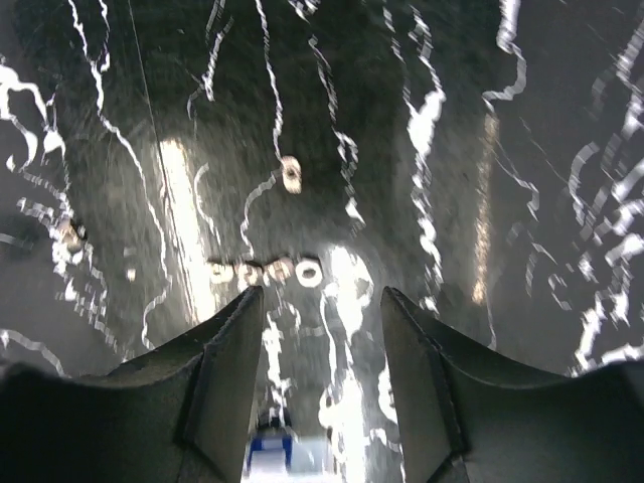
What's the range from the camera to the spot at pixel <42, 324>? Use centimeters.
I'd estimate 22 cm.
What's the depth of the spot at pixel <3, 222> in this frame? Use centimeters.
Somewhere near 20 cm.
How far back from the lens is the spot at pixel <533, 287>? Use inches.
9 in, roughly.
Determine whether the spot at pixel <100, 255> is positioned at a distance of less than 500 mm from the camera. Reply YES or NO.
YES.
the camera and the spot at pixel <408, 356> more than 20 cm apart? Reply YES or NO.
NO.
